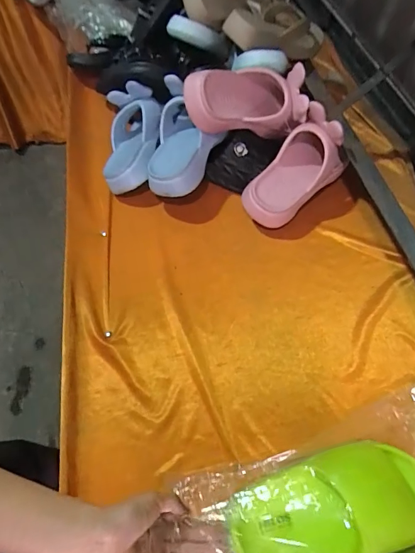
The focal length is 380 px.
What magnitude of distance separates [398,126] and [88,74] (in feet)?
2.248

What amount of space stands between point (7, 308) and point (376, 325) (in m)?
1.227

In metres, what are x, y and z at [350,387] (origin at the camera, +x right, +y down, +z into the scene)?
(0.191, 0.148, 0.510)

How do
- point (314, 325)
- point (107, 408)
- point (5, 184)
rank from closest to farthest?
point (107, 408) < point (314, 325) < point (5, 184)

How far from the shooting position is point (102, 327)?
0.557 m

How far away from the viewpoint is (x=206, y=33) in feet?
2.231

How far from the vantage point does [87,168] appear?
71.3 centimetres

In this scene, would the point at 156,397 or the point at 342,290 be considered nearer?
the point at 156,397

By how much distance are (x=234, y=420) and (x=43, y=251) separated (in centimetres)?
125.9

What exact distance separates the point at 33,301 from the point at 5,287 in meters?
0.133

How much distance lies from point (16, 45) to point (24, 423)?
1441mm

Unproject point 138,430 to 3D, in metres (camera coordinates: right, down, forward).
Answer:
(-0.087, 0.195, 0.484)

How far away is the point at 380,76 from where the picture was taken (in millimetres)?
632

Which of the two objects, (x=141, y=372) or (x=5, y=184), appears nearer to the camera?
(x=141, y=372)

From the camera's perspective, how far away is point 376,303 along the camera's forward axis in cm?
58.1

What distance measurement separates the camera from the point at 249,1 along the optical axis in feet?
2.427

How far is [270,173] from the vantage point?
0.622m

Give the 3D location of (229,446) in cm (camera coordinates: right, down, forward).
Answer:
(2.7, 21.2, 47.6)

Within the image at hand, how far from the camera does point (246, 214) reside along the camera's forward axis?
26.46 inches

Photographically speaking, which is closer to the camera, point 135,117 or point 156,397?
point 156,397

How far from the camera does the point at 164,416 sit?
19.50 inches

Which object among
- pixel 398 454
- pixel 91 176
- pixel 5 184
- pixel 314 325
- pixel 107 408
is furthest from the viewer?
pixel 5 184

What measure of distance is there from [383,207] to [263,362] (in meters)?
0.291
